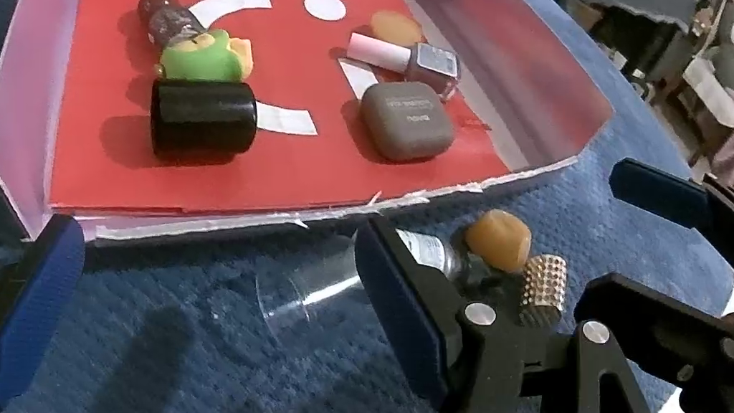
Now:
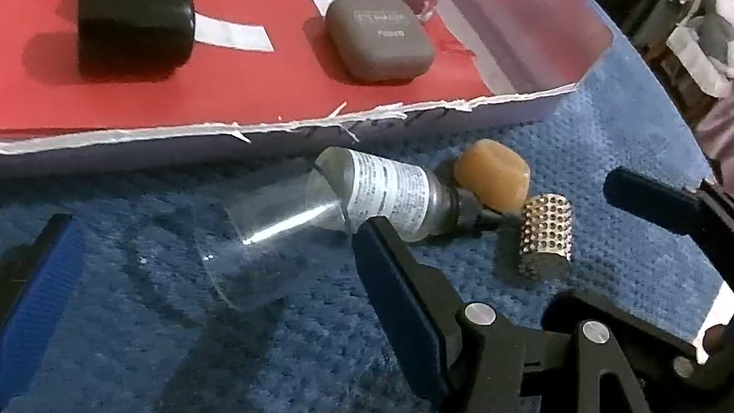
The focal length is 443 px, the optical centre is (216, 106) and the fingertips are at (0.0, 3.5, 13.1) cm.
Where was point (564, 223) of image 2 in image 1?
[559, 280]
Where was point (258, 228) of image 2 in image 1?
[307, 291]
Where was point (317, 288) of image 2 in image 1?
[352, 336]
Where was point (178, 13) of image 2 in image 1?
[241, 110]
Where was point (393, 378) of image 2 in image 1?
[411, 407]
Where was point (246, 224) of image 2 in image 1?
[298, 287]
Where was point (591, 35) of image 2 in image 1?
[596, 108]
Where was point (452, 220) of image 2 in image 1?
[462, 280]
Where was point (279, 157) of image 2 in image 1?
[323, 231]
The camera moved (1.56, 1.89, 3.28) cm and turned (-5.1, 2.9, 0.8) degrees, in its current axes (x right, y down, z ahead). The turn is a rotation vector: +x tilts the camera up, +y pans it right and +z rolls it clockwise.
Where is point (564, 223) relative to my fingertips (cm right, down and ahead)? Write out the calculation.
Match in image 1: (559, 280)
Lens distortion: too large to triangulate
Estimated depth ≈ 13.6 cm
Right of the camera ≈ 14.4 cm
Down from the camera ≈ 4.8 cm
From the fingertips = (right, down, depth) − fingertips = (14.4, 4.8, 13.6) − (0.0, 3.5, 13.1) = (14.4, 1.3, 0.5) cm
Between the fingers? no
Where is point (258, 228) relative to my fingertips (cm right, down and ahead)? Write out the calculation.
Match in image 1: (307, 291)
Lens distortion: too large to triangulate
Estimated depth ≈ 12.1 cm
Right of the camera = (x − centre x) × depth ÷ focal length = (258 − 216) × 12.1 ÷ 443 = 1.1 cm
Down from the camera = (y − centre y) × depth ÷ focal length = (228 − 106) × 12.1 ÷ 443 = 3.3 cm
From the fingertips = (right, down, depth) − fingertips = (1.1, 3.3, 12.1) − (0.0, 3.5, 13.1) = (1.1, -0.2, -1.0) cm
Between the fingers? yes
